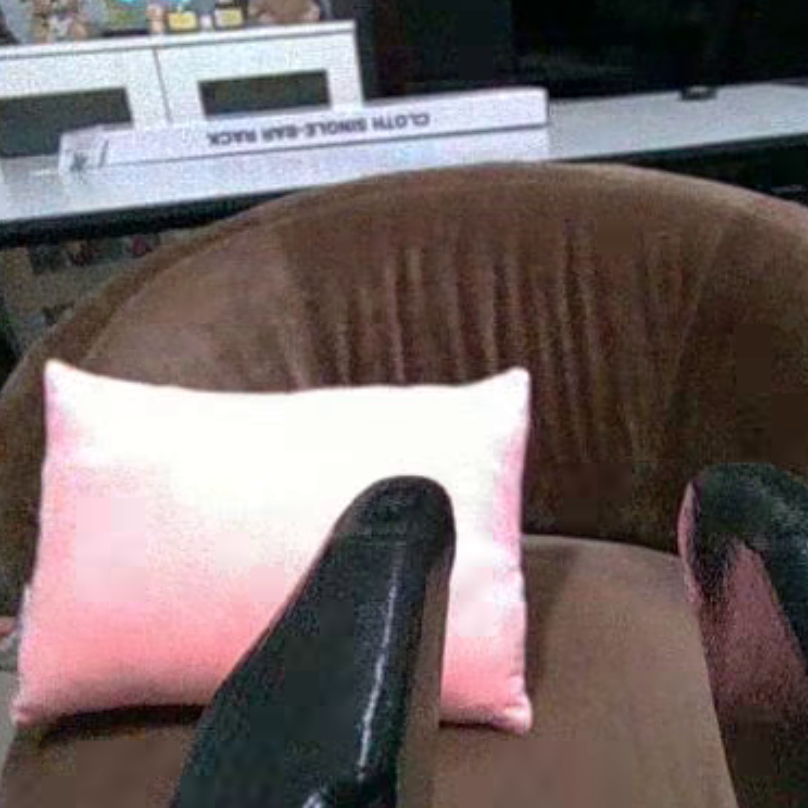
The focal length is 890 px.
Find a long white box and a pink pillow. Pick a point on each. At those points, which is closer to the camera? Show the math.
Long white box: at (509, 107), depth ≈ 136.6 cm
Pink pillow: at (192, 505), depth ≈ 65.6 cm
Depths: 65.6 < 136.6
Answer: pink pillow
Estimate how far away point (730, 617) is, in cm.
8.6
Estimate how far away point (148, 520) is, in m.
0.654
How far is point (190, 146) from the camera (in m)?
1.309
